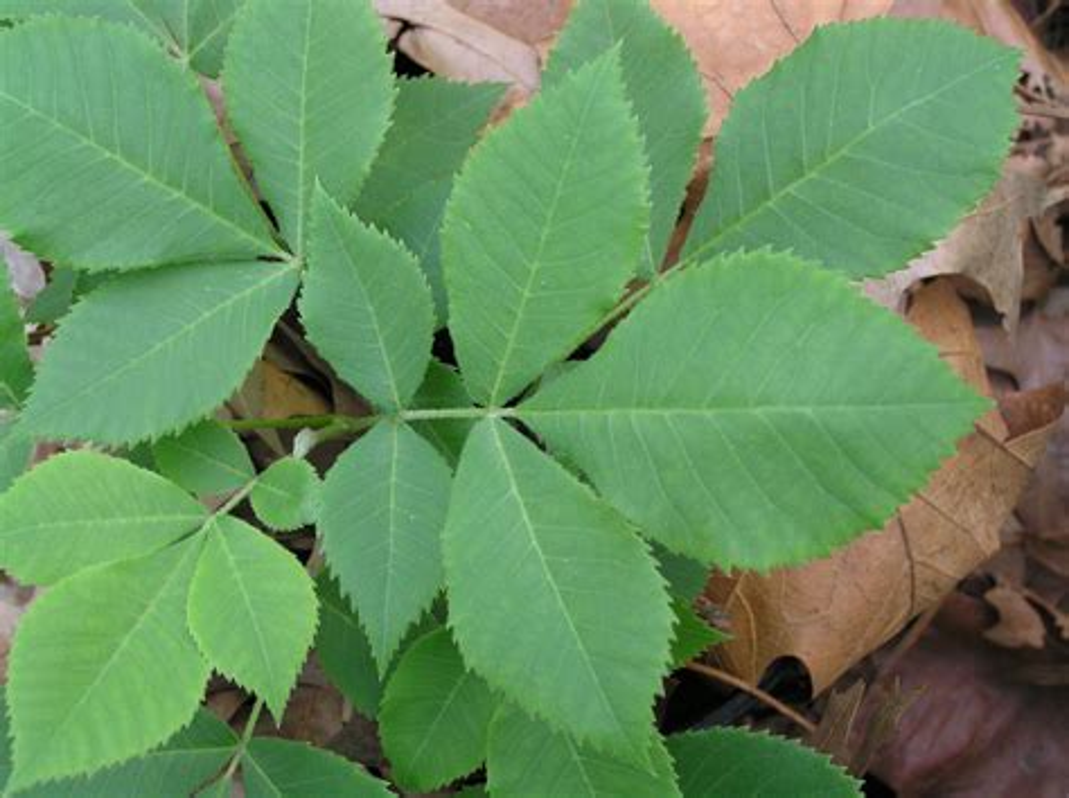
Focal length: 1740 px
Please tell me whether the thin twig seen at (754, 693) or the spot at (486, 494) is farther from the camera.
That would be the thin twig seen at (754, 693).
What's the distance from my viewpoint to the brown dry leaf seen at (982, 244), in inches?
22.1 in from the camera.
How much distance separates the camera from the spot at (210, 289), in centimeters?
I'd say 43.9 cm.
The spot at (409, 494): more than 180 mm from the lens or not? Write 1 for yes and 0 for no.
1
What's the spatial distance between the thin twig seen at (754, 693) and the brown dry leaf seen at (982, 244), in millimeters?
Close to 162 mm.
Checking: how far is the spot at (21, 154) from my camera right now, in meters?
The camera is 0.426 m from the spot at (21, 154).
